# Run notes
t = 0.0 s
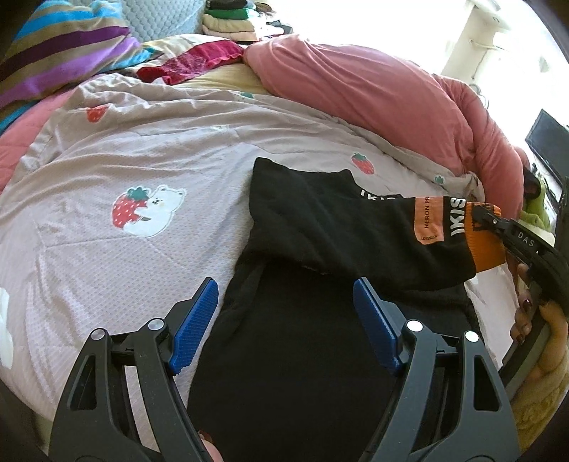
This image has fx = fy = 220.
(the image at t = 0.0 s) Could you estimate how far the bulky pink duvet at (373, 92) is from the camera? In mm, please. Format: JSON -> {"estimate_mm": 441}
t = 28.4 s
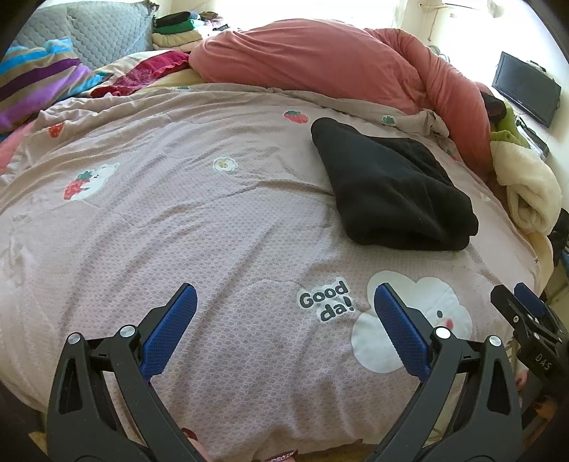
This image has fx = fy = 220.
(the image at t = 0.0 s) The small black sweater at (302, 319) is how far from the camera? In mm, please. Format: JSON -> {"estimate_mm": 187}
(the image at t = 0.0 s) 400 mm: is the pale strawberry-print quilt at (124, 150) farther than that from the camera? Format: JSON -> {"estimate": false}
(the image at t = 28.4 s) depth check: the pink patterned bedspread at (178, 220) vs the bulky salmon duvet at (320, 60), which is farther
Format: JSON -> {"estimate": "bulky salmon duvet"}
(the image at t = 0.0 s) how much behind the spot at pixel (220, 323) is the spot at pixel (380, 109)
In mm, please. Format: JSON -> {"estimate_mm": 307}
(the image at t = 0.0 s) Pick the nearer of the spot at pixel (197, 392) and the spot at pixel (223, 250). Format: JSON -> {"estimate": "spot at pixel (197, 392)"}
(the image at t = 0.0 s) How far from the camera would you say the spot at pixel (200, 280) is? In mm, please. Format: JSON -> {"estimate_mm": 186}
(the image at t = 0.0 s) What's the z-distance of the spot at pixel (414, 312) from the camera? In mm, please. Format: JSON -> {"estimate_mm": 231}
